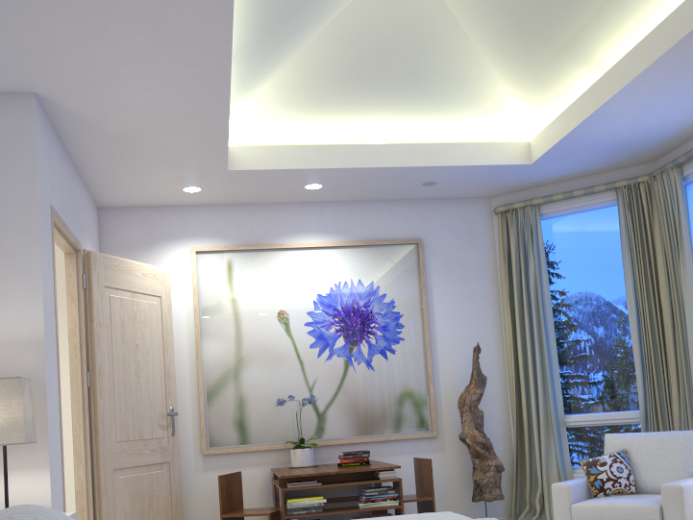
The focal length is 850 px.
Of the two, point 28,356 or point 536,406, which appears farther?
point 536,406

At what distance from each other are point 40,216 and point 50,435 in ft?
3.26

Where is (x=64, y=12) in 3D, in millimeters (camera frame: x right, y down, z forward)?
(-1048, -917, 3306)

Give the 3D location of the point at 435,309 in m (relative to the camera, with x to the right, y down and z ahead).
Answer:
(0.66, 0.36, 6.28)

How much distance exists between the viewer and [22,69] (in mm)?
3772

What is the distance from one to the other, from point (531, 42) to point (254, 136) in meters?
1.80

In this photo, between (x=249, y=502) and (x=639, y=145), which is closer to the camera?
(x=639, y=145)

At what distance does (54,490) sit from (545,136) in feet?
11.7

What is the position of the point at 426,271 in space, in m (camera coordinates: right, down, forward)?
(0.59, 0.09, 6.33)

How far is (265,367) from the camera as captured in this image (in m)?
6.01

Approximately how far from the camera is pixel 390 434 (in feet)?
19.8

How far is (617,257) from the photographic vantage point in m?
5.98

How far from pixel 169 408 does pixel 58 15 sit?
2995 millimetres

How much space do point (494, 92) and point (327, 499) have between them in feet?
9.67

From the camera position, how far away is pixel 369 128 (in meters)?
5.62

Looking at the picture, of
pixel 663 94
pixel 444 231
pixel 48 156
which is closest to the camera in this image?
pixel 48 156

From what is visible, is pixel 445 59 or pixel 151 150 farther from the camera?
pixel 445 59

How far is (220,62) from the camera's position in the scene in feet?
12.6

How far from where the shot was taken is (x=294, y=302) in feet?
20.1

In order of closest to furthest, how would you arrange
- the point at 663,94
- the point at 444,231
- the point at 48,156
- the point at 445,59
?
the point at 48,156 < the point at 663,94 < the point at 445,59 < the point at 444,231

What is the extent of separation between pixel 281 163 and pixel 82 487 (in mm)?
2291

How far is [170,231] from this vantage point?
20.0ft

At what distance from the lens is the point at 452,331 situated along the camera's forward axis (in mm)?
6273
